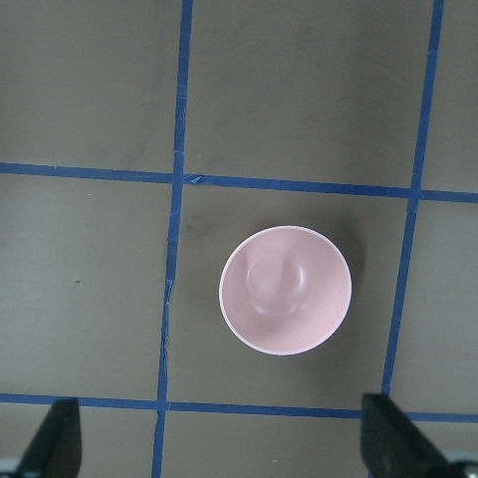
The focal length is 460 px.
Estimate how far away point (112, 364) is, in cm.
47.9
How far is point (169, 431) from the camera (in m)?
0.493
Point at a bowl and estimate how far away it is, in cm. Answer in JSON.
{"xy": [286, 279], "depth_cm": 46.7}
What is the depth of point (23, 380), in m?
0.479
